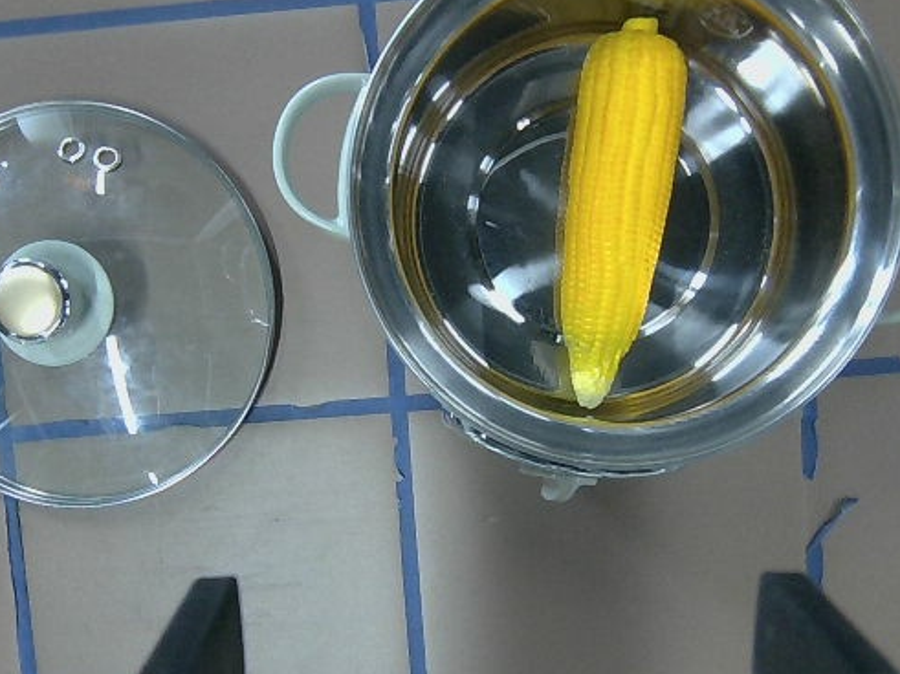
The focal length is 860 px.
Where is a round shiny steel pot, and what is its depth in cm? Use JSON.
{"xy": [785, 231], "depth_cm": 42.3}
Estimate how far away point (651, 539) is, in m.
0.507
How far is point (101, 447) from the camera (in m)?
0.515
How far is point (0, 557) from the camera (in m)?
0.520
